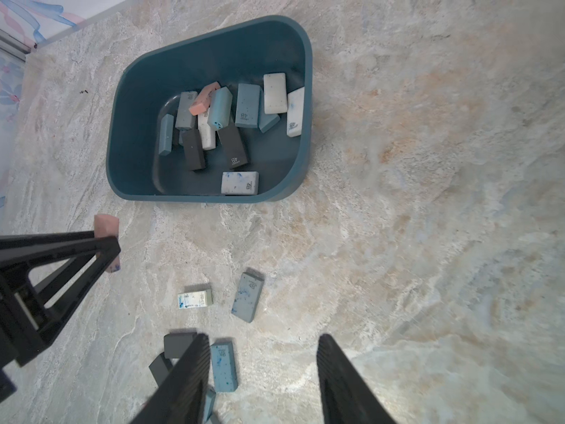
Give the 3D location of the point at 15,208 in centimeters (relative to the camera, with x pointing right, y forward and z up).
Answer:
(-54.1, 44.1, 0.5)

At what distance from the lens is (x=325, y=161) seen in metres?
0.255

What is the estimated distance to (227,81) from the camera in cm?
29.3

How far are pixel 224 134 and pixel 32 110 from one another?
1.668ft

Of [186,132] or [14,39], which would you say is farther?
[14,39]

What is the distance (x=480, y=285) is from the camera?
0.671ft

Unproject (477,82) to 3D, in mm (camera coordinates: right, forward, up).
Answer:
(169, 222, 105)

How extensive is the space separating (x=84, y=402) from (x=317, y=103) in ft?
1.621

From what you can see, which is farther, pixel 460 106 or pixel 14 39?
pixel 14 39

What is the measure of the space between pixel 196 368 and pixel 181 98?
1.000 ft

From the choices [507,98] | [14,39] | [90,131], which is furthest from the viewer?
[14,39]

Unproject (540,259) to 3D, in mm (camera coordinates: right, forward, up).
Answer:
(195, 196, -34)

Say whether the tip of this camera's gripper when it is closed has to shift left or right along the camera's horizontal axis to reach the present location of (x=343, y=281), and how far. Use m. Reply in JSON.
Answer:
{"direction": "right", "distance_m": 0.064}

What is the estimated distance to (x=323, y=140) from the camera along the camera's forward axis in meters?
0.258

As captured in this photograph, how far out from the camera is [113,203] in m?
0.350

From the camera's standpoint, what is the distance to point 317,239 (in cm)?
24.9

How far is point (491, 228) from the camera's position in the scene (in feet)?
0.678

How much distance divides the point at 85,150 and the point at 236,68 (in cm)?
31.3

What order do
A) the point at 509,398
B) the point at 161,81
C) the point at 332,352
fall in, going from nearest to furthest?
the point at 332,352 < the point at 509,398 < the point at 161,81

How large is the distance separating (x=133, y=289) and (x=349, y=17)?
41.2 centimetres

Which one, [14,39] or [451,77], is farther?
[14,39]

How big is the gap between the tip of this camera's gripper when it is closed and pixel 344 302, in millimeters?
157

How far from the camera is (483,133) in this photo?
21.6 centimetres

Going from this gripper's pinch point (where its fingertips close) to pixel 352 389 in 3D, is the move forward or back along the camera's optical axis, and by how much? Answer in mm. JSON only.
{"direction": "back", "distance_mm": 28}

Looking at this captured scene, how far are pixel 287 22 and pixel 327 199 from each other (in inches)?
6.11

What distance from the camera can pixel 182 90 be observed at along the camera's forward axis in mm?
314

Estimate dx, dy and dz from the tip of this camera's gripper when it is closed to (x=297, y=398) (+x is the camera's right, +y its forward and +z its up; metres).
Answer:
(0.021, 0.142, -0.121)
